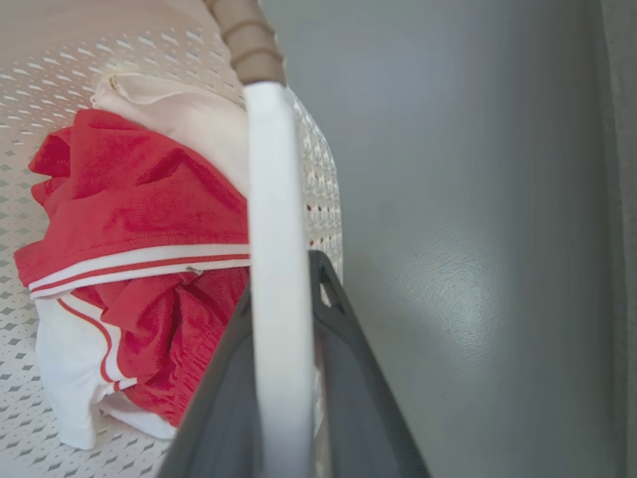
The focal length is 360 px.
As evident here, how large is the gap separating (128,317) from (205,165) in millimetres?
84

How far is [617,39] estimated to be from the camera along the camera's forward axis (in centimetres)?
21.0

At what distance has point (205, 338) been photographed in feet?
0.550

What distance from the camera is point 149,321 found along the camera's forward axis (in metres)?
0.169

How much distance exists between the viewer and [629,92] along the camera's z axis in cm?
19.8

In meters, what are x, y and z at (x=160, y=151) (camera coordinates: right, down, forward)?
(-0.078, -0.044, 0.169)

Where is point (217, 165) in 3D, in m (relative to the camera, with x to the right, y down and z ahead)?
(-0.049, -0.036, 0.169)

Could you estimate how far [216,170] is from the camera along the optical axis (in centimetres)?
17.0

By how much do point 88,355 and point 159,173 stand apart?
0.105 m

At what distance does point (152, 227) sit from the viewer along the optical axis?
159mm

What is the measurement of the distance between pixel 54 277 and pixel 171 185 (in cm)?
7.7

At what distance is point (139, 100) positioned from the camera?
0.561 feet

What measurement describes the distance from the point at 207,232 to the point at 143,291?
43 millimetres

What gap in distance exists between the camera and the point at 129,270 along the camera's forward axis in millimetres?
157

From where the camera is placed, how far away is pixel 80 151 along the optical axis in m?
0.169

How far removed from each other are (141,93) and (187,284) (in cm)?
10.2

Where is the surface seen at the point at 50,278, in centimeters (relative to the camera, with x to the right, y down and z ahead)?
(-13.6, 2.1, 16.5)
